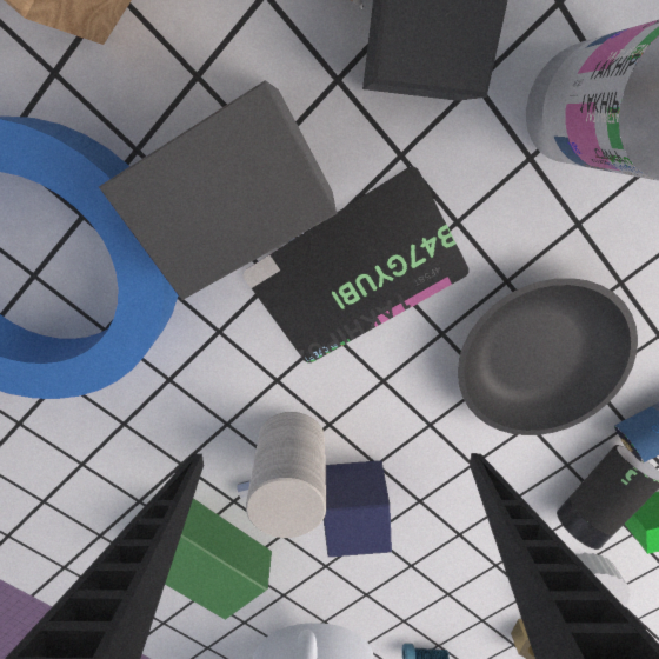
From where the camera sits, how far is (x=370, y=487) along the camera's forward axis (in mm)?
229

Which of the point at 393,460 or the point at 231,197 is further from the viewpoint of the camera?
the point at 393,460

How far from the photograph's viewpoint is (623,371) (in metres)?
0.210

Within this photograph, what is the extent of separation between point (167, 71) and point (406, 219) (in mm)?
106

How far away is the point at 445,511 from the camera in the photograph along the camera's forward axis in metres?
0.264

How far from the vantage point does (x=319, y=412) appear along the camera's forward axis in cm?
23.4

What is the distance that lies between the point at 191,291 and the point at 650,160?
0.137 metres

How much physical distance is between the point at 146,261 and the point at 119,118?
5.6 centimetres

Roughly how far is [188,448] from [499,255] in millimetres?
179

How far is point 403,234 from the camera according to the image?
0.645 feet

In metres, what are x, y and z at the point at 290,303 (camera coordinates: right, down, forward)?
(-0.018, -0.012, 0.208)

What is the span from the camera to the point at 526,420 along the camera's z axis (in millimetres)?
225

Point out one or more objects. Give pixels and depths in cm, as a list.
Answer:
- card (359, 267): 20.2 cm
- cylinder (288, 477): 19.1 cm
- bowl (547, 357): 21.9 cm
- block (224, 192): 14.1 cm
- cube (357, 510): 21.9 cm

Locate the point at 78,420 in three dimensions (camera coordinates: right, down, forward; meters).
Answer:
(-0.126, 0.046, 0.233)

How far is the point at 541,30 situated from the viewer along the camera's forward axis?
168 mm

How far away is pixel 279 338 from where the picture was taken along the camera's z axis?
0.217 meters

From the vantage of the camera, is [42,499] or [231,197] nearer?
[231,197]

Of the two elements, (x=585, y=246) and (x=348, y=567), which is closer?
(x=585, y=246)
